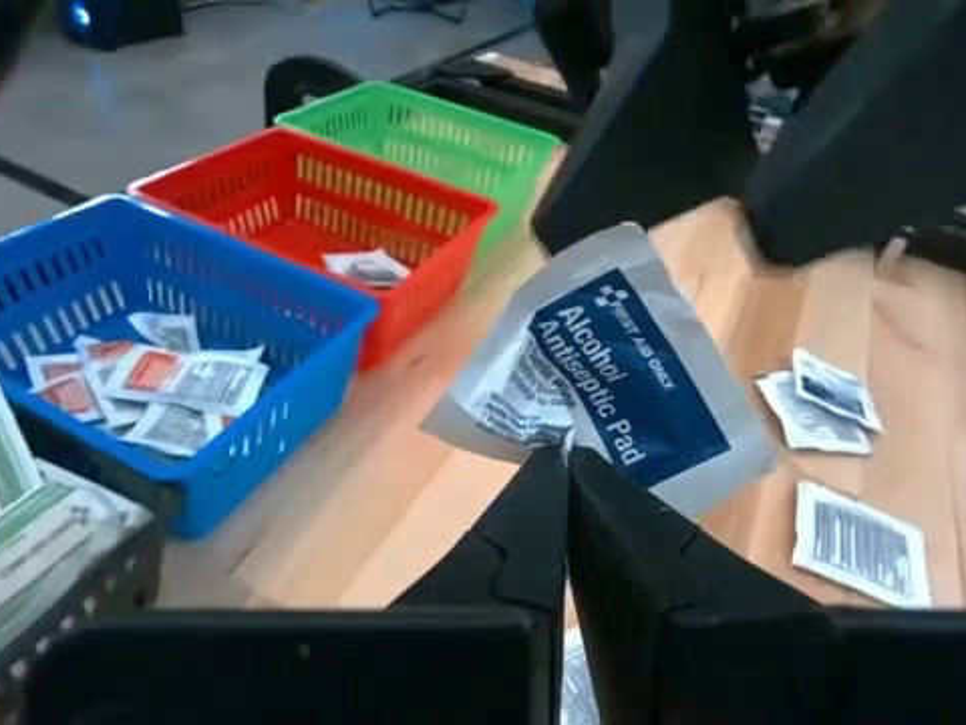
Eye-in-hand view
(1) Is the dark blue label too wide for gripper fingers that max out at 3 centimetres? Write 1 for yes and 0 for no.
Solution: 0
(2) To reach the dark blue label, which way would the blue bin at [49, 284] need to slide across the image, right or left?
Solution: Right.
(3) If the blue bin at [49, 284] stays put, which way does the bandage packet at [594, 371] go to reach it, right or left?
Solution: Left.
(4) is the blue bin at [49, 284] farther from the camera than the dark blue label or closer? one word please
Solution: Farther.
